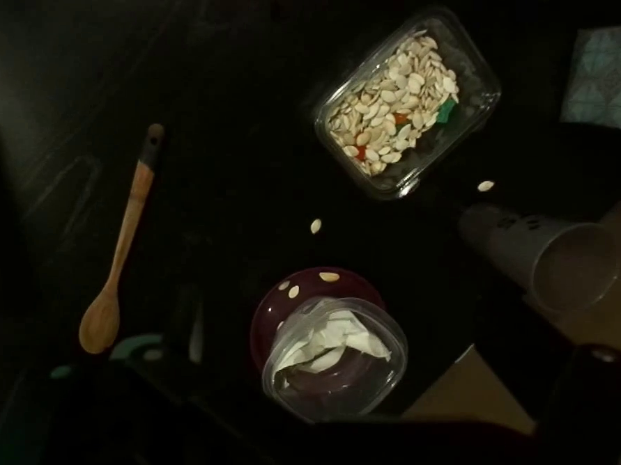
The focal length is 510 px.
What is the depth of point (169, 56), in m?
0.56
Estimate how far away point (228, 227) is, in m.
0.63
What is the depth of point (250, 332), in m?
0.67
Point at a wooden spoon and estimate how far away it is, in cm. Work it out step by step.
Position in the image: (99, 326)
Edge pixels: (92, 353), (149, 127)
Size in pixels = sqrt((149 - 92)^2 + (353 - 127)^2) = 233 px
True size ≈ 29.5 cm
Depth = focal length * true size / size in pixels = 510 * 29.5 / 233 = 64.6 cm
